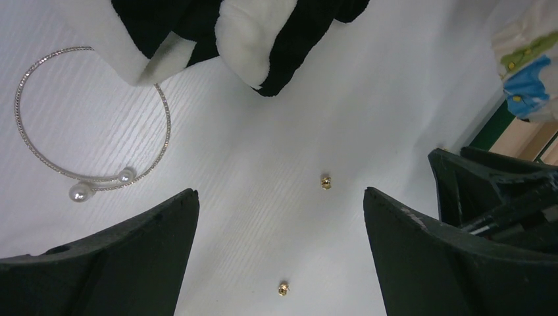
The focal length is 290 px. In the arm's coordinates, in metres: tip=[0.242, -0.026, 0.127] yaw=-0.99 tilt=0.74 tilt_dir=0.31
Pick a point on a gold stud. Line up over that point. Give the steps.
Gold stud: pixel (283, 286)
Where the gripper would land: (250, 156)
Offset right in the image ≈ 0.031 m
Offset up in the image ≈ -0.140 m
Image right, in the arm's axes = (cos(yaw), sin(yaw)) = (cos(-0.99), sin(-0.99)) = (0.549, -0.836)
Image up, in the arm's axes = (-sin(yaw), cos(yaw)) = (0.836, 0.549)
Move = offset right * image right + offset up * image up = 0.031 * (0.549, -0.836) + (-0.140) * (0.836, 0.549) = (-0.100, -0.103) m
Goal = tip + move = (0.242, -0.026) + (-0.100, -0.103) = (0.142, -0.129) m
Distance to move = sqrt((-0.100)^2 + (-0.103)^2) = 0.144 m
Lined up already (within 0.02 m)? 0.144 >= 0.02, so no
